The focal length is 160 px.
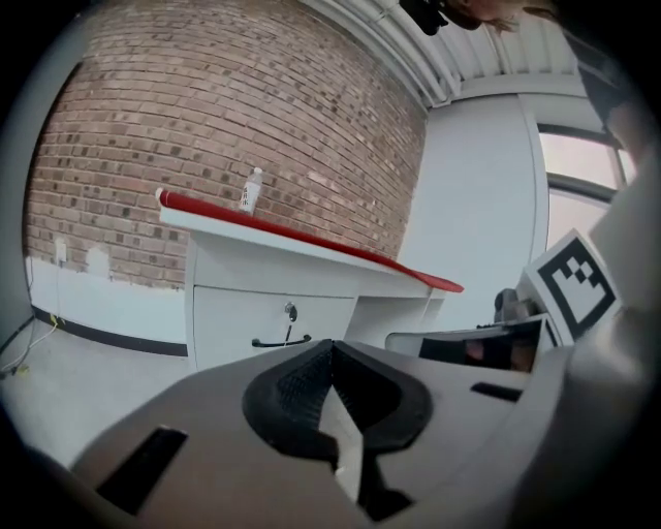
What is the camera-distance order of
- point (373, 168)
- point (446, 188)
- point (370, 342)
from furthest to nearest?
point (446, 188) > point (373, 168) > point (370, 342)

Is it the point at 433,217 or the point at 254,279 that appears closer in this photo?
the point at 254,279

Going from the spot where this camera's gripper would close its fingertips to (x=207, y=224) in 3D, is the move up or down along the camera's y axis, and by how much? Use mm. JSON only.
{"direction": "up", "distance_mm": 89}

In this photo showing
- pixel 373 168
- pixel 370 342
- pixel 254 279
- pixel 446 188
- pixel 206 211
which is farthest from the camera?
pixel 446 188

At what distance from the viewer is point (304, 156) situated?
2.381 ft

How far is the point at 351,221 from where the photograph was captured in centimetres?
101.1

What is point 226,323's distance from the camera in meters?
0.205

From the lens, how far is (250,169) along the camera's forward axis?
61.3 cm

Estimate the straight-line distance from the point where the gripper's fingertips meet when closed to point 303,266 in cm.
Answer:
15.9

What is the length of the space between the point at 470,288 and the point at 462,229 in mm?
453

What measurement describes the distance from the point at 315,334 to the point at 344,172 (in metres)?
0.924

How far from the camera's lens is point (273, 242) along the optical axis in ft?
0.520

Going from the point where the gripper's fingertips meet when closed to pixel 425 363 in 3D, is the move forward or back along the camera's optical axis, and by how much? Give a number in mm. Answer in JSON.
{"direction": "back", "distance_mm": 49}

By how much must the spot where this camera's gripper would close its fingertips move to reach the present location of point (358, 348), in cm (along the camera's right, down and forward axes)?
(1.2, 0.2, -1.7)

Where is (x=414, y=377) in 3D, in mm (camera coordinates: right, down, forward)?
(36, 48, 51)

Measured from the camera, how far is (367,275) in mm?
369

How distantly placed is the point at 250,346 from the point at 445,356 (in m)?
0.276

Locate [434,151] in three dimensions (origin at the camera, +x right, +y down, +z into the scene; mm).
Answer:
(1067, -1129, 1182)

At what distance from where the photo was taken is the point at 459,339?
3.34 inches

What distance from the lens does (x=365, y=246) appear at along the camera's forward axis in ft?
3.754

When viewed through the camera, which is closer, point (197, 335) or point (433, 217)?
point (197, 335)

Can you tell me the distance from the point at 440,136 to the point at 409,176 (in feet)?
2.117

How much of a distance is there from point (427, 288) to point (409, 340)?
63.8 centimetres

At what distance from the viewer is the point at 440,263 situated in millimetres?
1084

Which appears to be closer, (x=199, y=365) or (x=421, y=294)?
(x=199, y=365)

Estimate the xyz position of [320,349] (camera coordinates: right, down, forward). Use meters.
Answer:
(-0.005, 0.056, 0.093)

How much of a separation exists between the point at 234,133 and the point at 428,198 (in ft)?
4.969
